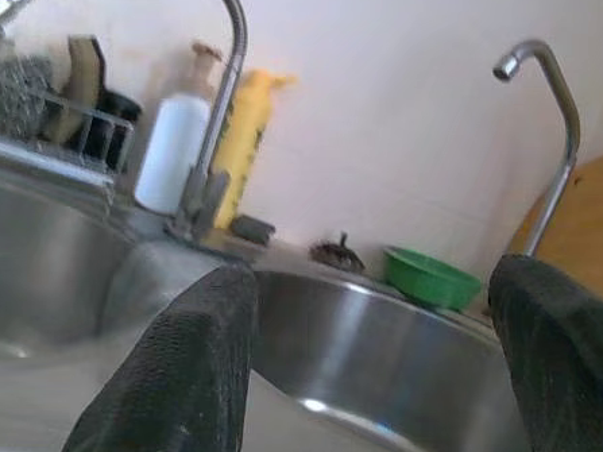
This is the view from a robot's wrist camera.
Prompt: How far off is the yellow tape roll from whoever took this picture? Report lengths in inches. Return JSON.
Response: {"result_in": null}

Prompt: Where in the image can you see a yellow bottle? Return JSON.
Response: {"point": [242, 130]}

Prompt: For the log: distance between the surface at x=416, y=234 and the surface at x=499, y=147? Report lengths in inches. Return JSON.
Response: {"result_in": 7.0}

